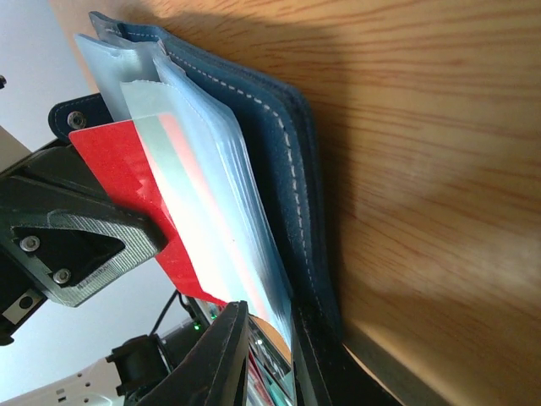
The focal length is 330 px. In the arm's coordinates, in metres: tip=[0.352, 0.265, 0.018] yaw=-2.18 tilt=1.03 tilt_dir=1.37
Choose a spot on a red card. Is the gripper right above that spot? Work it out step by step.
Red card: pixel (110, 148)
Spot straight below the gripper: (273, 316)
Gap right in the image ≈ -0.066 m
Gap up in the image ≈ 0.027 m
Image right, in the arm's axes = (cos(yaw), sin(yaw)) = (cos(-2.18), sin(-2.18)) = (-0.572, -0.820)
Image up, in the arm's axes = (-sin(yaw), cos(yaw)) = (0.820, -0.572)
Move = gap right × image right + gap up × image up = -0.066 × (-0.572, -0.820) + 0.027 × (0.820, -0.572) = (0.060, 0.039) m
New position = tip + move = (0.352, 0.265) + (0.060, 0.039) = (0.412, 0.304) m
Length of the move = √(0.060² + 0.039²) = 0.072 m
Lined up (within 0.02 m)? 0.072 ≥ 0.02, so no
